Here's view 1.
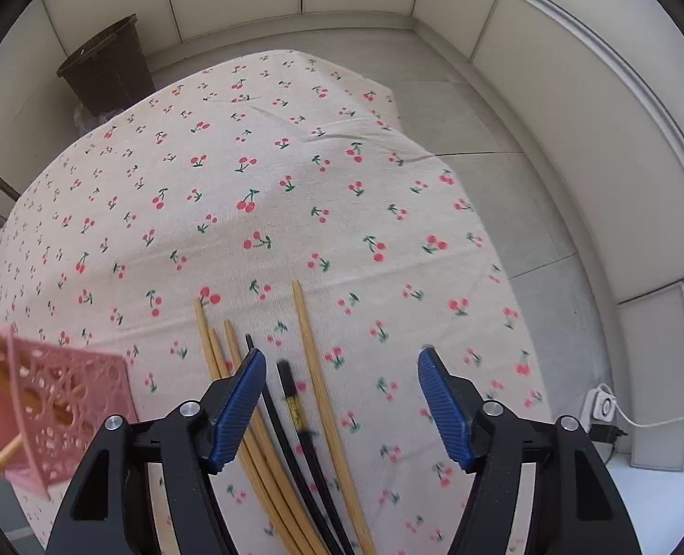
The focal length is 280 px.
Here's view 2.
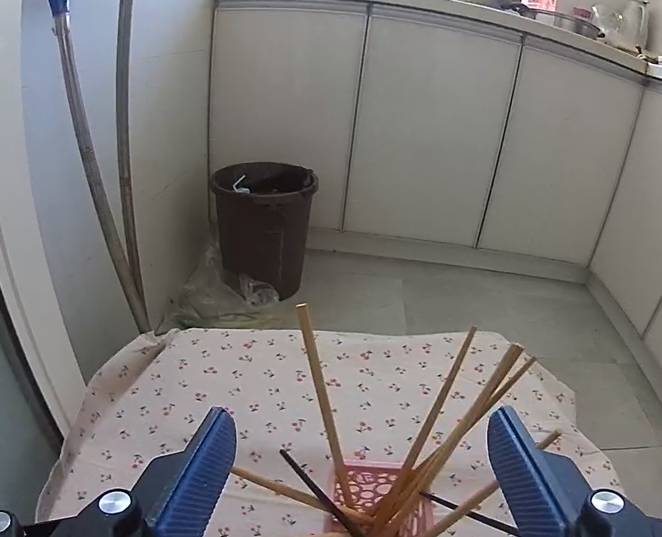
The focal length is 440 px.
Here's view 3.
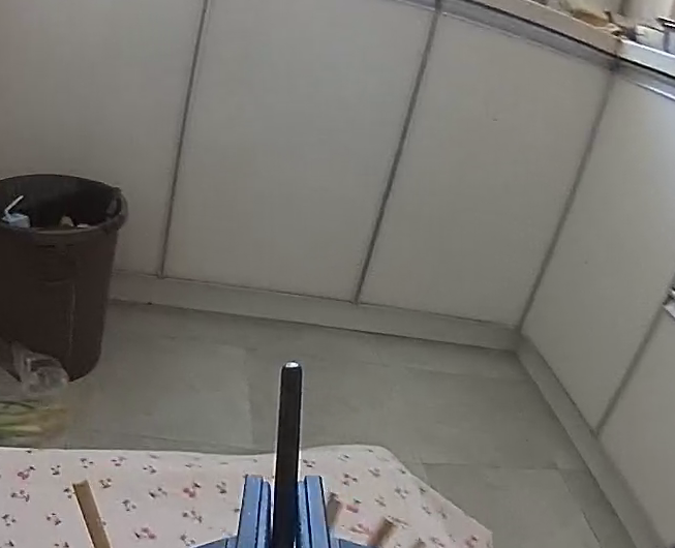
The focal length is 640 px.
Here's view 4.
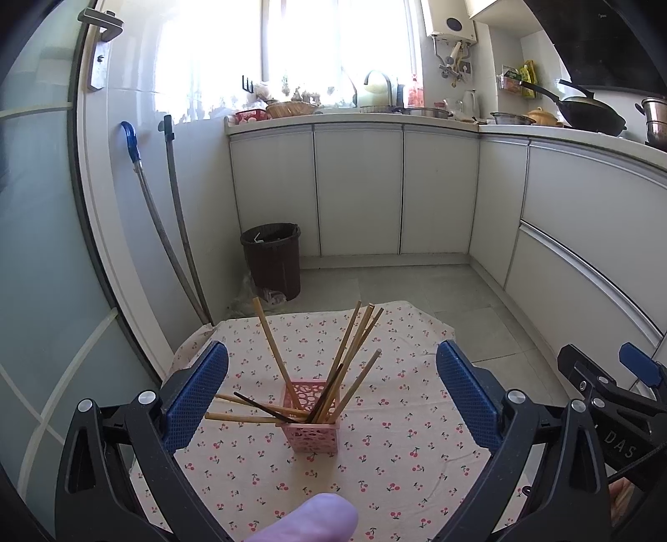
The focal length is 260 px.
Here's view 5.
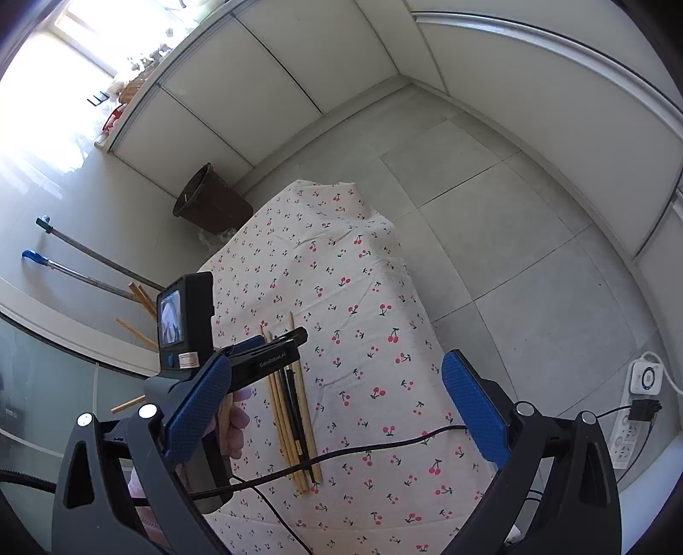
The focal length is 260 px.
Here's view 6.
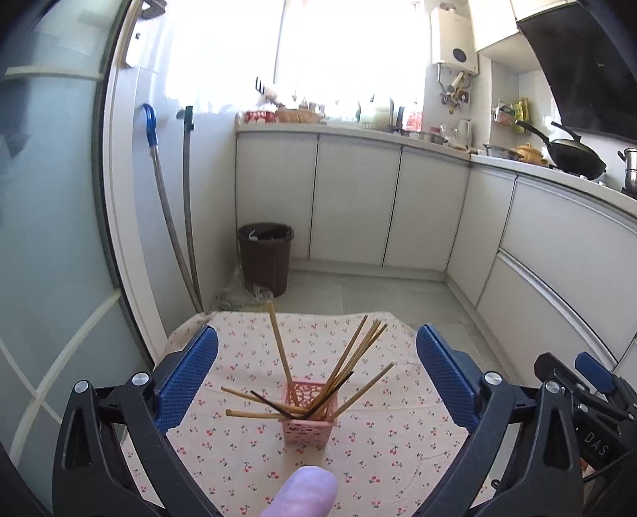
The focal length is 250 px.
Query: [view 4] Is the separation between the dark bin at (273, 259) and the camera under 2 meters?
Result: yes
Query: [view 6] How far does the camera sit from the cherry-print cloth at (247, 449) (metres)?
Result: That's 0.291 meters.
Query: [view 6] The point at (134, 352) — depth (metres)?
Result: 0.371 meters, roughly.
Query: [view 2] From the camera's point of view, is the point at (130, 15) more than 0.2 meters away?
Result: yes
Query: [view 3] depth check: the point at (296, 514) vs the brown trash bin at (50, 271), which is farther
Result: The brown trash bin at (50, 271), it's more distant.
